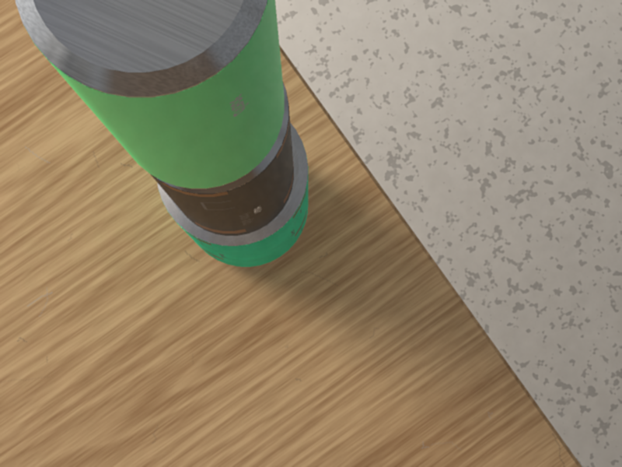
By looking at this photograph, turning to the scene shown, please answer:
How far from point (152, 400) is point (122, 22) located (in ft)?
1.32

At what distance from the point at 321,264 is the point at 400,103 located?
71.2cm

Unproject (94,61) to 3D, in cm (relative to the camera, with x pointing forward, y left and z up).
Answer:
(23.0, 4.3, 3.4)

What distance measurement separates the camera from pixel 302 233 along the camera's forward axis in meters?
0.62

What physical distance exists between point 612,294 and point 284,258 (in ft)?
2.46

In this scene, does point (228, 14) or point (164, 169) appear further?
point (164, 169)

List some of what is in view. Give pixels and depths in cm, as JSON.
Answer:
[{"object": "can", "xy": [172, 79], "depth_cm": 23.2}]

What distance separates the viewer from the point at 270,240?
52.1cm

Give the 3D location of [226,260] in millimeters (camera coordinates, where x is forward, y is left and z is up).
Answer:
(584, 43, -14)

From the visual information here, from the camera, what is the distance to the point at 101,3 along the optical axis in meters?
0.23

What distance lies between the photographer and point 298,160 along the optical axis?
1.641 ft

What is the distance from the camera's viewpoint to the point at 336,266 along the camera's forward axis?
0.62m

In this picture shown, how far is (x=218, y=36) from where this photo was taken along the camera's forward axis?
0.758 ft

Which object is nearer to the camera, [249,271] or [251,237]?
[251,237]

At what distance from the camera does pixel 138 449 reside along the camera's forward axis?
0.61 metres

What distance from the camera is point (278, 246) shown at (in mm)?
561

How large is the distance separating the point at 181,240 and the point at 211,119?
0.35 metres

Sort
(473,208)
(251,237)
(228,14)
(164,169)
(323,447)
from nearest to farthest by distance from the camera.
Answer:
(228,14), (164,169), (251,237), (323,447), (473,208)
